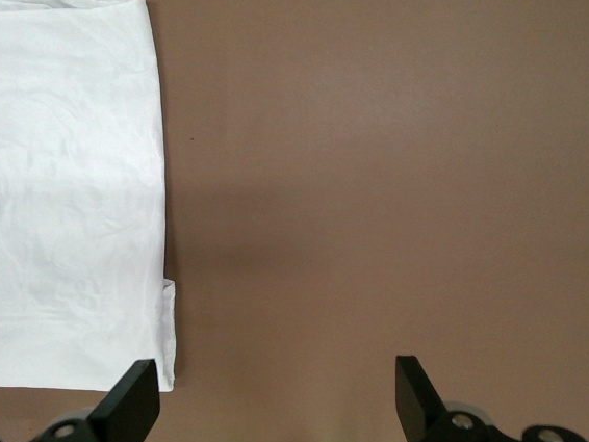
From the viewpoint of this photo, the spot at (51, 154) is 600 mm away.
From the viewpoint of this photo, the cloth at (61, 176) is 606 mm away.
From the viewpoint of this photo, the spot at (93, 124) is 590 mm away.
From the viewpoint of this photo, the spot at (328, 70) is 570 mm away.
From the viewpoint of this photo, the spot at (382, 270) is 623 mm away.
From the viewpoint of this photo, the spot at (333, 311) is 639 mm away.
